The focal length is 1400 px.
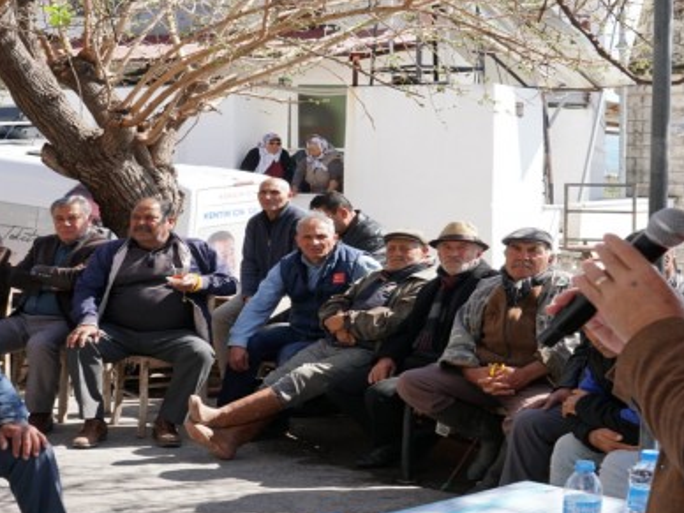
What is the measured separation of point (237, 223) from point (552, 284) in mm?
5992

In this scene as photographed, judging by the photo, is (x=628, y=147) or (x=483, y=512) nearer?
(x=483, y=512)

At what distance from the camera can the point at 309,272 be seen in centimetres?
906

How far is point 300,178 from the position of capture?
58.1 feet

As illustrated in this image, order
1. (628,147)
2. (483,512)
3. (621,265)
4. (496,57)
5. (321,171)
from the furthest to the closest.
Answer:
1. (628,147)
2. (321,171)
3. (496,57)
4. (483,512)
5. (621,265)

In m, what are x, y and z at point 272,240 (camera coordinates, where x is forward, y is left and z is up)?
(10.27, 0.51, 0.12)

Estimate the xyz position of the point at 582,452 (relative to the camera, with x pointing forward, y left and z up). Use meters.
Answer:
(6.34, -1.09, -0.89)

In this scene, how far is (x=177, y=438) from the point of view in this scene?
9.03 metres

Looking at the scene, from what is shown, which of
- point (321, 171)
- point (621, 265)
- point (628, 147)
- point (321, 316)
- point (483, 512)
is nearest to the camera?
point (621, 265)

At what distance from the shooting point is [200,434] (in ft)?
28.1

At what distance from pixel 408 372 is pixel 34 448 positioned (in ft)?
9.12

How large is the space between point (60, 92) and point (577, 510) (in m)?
8.26

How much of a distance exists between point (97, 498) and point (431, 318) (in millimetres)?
2116

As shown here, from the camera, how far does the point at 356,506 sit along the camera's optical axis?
24.3 feet

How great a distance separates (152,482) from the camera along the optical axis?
802cm

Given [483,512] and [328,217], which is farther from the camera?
[328,217]

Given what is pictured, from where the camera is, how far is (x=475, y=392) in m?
7.50

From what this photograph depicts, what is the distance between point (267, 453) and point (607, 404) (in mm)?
3116

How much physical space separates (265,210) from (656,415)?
28.1 feet

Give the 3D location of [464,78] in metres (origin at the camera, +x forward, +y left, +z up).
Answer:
(16.40, -1.44, 2.09)

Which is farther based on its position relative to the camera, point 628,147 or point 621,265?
point 628,147

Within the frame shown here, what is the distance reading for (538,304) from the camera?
24.0 ft

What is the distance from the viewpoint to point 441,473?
827cm
